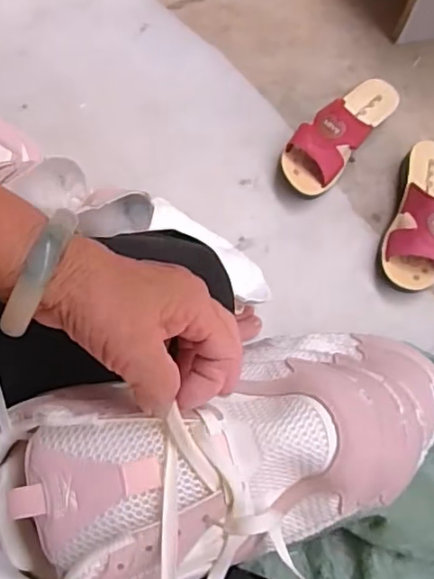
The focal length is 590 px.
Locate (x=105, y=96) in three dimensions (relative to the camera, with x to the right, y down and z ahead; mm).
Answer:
(-172, -285, 862)

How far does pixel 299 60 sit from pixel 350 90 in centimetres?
9.7

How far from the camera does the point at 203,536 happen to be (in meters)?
0.318

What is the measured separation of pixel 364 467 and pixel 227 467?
0.075m

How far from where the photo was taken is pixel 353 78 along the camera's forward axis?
0.959m

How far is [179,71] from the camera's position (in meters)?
0.864

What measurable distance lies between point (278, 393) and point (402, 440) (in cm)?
7.3

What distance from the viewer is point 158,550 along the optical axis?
0.967 ft

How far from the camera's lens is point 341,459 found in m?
0.328

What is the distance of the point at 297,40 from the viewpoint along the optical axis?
3.149 ft

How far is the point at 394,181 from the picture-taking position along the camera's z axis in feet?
2.998

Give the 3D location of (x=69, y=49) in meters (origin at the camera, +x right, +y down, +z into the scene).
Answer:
(-0.233, -0.369, 0.885)

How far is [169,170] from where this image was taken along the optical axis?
86.5 cm

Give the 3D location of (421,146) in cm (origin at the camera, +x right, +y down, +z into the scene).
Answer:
(27.8, -20.3, 91.5)

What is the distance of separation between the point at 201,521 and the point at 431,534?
1.700 feet

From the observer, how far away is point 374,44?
0.994m
